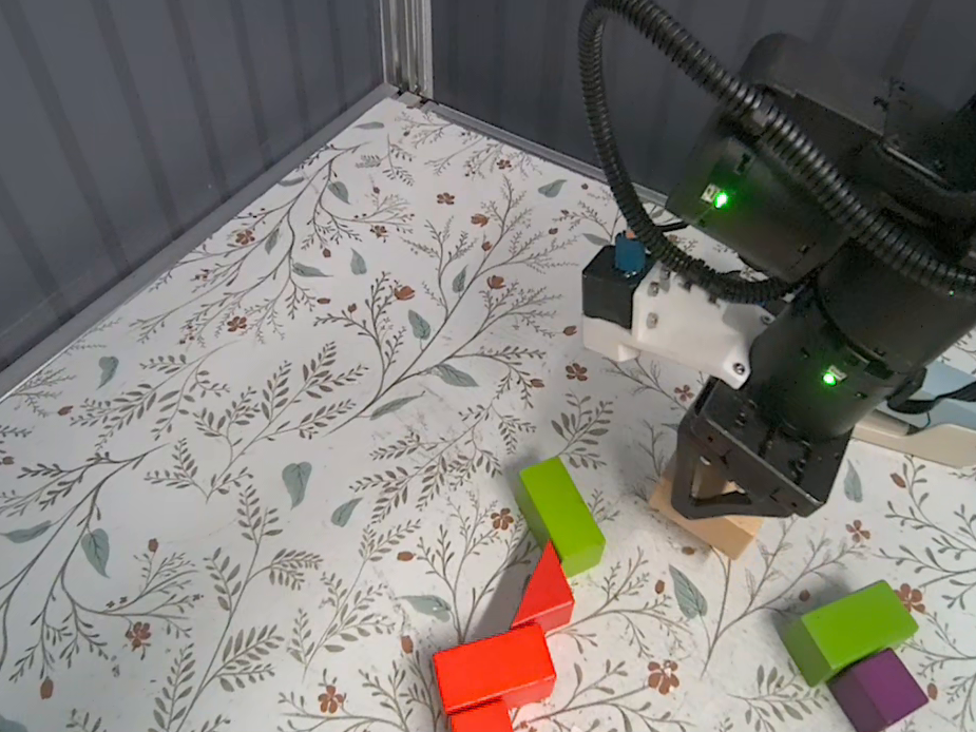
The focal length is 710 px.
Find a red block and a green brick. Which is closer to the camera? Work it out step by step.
Red block: pixel (482, 730), depth ≈ 34.5 cm
Green brick: pixel (552, 505), depth ≈ 42.2 cm
Depths: 34.5 < 42.2
Closer: red block
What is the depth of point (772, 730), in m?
0.380
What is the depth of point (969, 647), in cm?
41.4
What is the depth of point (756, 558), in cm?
44.0
